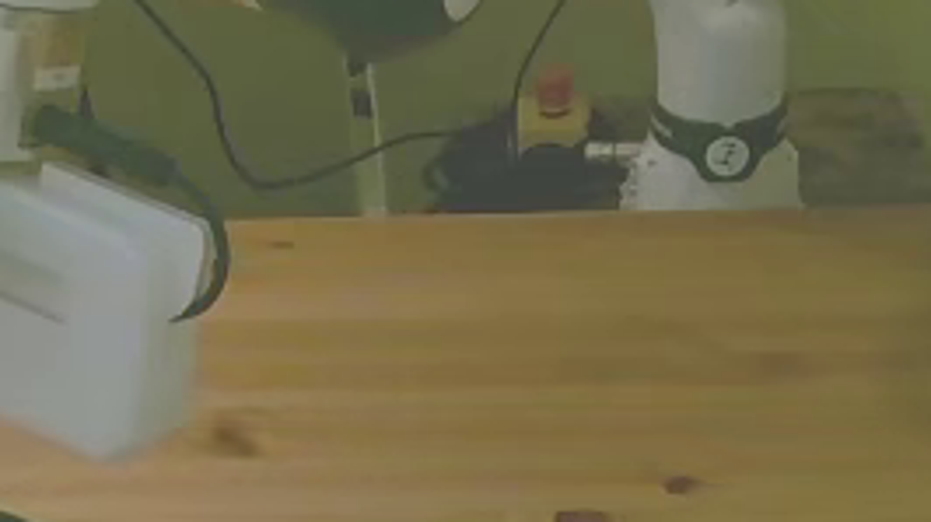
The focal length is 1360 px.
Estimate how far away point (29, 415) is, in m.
0.411
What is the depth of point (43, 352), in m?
0.403
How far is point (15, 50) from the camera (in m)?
0.381
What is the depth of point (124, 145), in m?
0.395
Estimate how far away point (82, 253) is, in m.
0.390
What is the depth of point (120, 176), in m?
0.398
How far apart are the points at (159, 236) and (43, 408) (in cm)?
6.4
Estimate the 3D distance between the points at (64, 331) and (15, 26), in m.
0.088
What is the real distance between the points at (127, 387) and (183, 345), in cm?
2.5
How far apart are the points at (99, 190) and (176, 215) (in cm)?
2.6
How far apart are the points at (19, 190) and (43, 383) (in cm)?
5.8
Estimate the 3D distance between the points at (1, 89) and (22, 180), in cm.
2.7
